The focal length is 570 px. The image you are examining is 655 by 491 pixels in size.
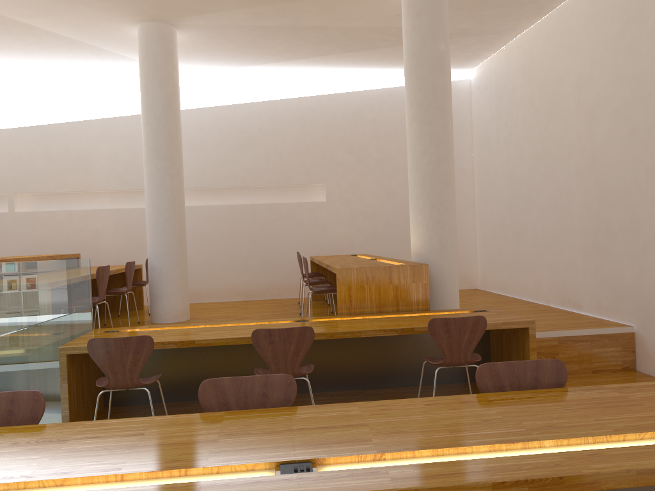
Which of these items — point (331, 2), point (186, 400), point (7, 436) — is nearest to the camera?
point (7, 436)

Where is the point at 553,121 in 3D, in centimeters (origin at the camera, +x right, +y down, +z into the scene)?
(241, -133, 605)

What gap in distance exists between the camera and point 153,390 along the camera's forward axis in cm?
440

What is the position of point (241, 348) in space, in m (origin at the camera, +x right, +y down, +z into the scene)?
(-0.68, 0.81, 4.46)

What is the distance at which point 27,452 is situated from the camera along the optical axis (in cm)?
178

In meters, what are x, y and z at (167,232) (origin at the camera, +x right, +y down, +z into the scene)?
(-1.74, -0.14, 6.16)

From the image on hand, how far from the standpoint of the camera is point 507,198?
24.0 feet

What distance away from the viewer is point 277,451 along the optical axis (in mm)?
1704

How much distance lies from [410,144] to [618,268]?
7.03 ft

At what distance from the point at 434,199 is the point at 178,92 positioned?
10.4 ft

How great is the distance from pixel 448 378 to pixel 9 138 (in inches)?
265

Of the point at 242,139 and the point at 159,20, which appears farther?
the point at 242,139

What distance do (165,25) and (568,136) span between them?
4.43 meters

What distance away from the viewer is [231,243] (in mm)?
8112

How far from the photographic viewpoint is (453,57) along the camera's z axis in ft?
25.1

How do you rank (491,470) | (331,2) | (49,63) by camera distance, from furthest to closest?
1. (49,63)
2. (331,2)
3. (491,470)

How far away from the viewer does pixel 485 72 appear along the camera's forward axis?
785 cm

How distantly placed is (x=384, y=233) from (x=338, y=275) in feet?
12.6

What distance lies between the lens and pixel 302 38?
6.71 m

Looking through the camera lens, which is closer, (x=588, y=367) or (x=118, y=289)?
(x=588, y=367)

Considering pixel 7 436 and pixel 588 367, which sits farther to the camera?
pixel 588 367

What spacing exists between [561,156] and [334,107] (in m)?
3.47

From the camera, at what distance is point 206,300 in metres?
8.09
